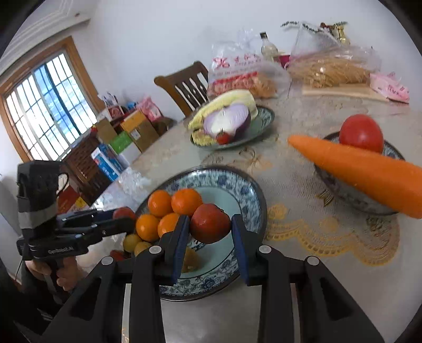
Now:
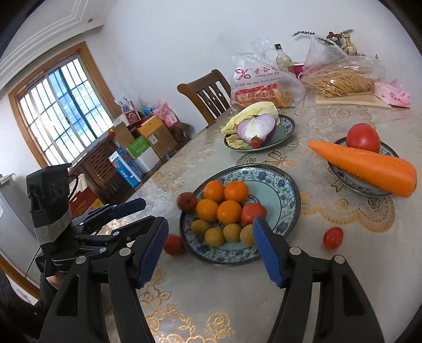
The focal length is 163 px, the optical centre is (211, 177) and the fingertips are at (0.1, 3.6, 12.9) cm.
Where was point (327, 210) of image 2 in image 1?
[310, 232]
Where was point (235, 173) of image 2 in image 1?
[191, 176]
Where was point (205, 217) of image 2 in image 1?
[143, 236]
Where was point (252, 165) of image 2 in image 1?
[213, 166]
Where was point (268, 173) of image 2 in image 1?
[229, 176]
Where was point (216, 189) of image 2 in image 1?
[161, 200]
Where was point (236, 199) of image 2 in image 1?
[184, 213]
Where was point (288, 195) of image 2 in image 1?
[252, 207]
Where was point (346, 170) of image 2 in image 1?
[338, 175]
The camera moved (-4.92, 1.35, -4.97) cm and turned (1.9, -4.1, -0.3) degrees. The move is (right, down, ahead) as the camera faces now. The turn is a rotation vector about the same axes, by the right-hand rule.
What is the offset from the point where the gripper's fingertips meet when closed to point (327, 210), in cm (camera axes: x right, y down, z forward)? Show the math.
In image 1: (310, 232)
Lens distortion: large, but it has little effect on this depth
With the camera's turn undone = (310, 232) rotated by (-1.9, 4.1, 0.3) degrees = (328, 242)
Shift in y = 242 - 210 = 32 px
Pixels from centre = 242 - 177 = 65 px
Depth = (focal length * move down - pixels from centre * move ahead) / shift = (163 * 1.35 - 65 * (-4.97)) / 32 = (220.05 - (-323.05)) / 32 = 543.1 / 32 = 17.0 cm
Right of the camera ~ 15.2 cm
Down from the camera ~ 4.3 cm
From the fingertips = (right, down, depth) - fingertips = (15.2, 4.3, 17.0) - (0.1, 3.6, 12.9) = (15.1, 0.7, 4.1) cm
If I closed now, would that point be between the fingertips? no
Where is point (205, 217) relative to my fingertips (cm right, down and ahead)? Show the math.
In image 1: (143, 236)
Lens distortion: too large to triangulate
Depth by eye ~ 21.5 cm
Right of the camera ~ -0.8 cm
Down from the camera ~ 5.5 cm
From the fingertips = (right, down, depth) - fingertips = (-0.8, 5.5, 21.5) - (0.1, 3.6, 12.9) = (-0.9, 1.9, 8.6) cm
If I closed now, would that point be between the fingertips? no
